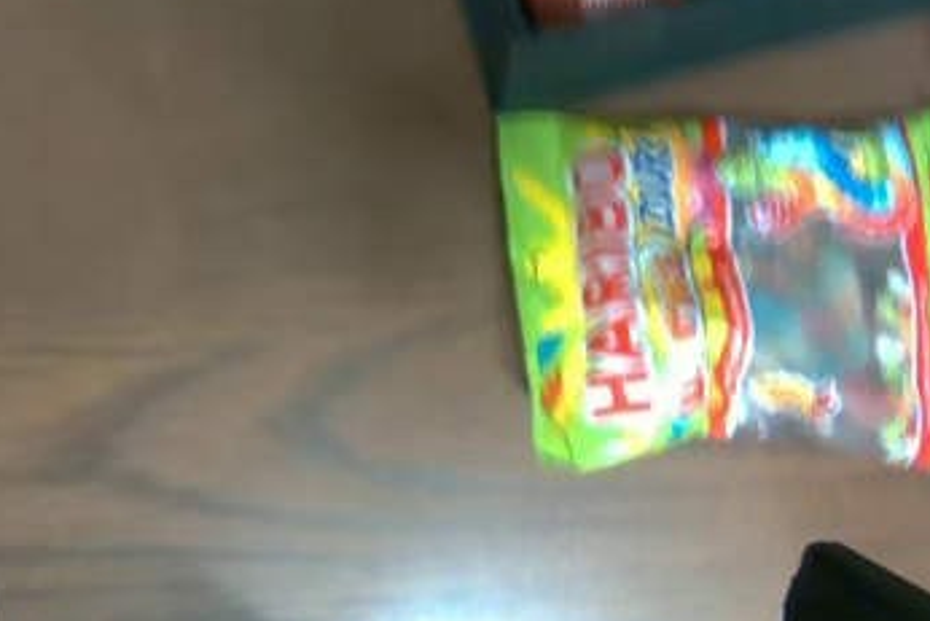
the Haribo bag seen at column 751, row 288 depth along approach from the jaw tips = 21.3 cm.
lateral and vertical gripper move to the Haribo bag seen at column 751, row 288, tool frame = Right: 13.6 cm and down: 7.1 cm.
